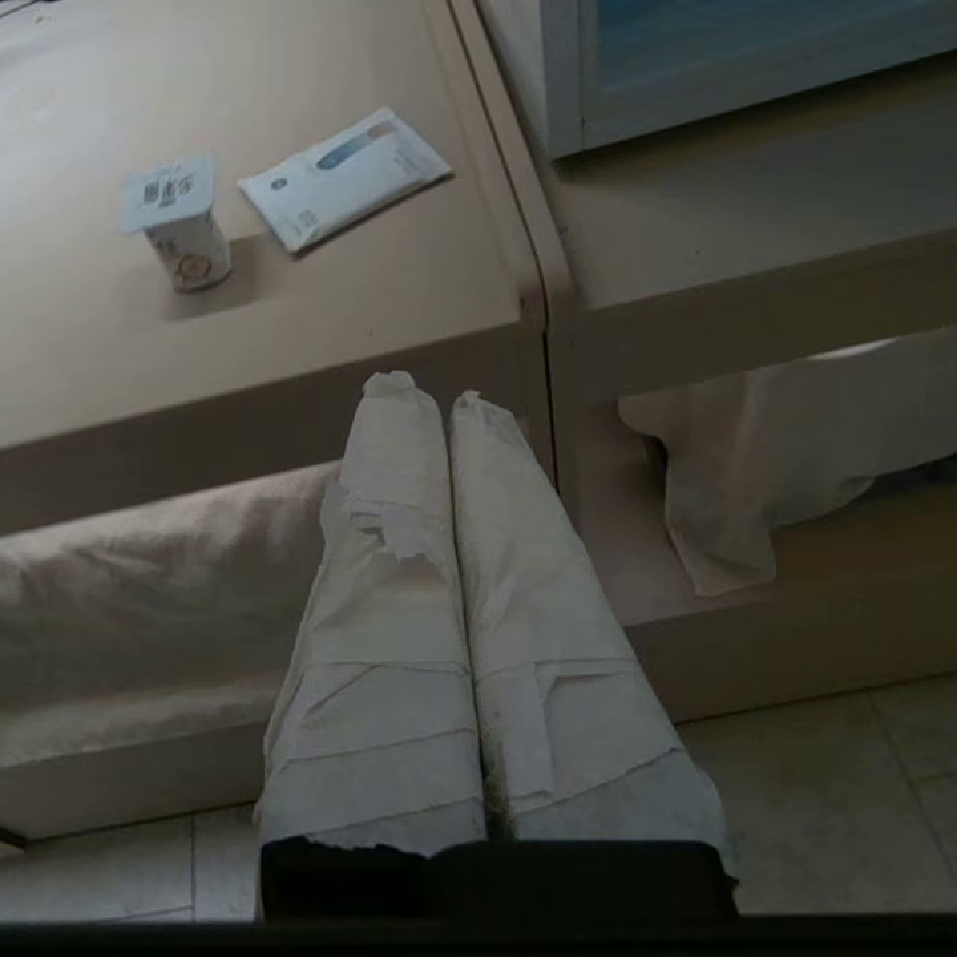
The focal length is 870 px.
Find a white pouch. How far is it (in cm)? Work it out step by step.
Pixel: (372, 164)
Edges: (264, 219), (421, 138)
Span in the image = sqrt((421 - 264)**2 + (219 - 138)**2) = 177 px
Actual span ~ 12.1 cm
Distance from the camera = focal length * actual span / span in the image = 870 * 12.1 / 177 = 59.5 cm
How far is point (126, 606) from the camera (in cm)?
91.1
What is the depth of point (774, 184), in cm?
50.8
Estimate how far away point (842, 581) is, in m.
0.879
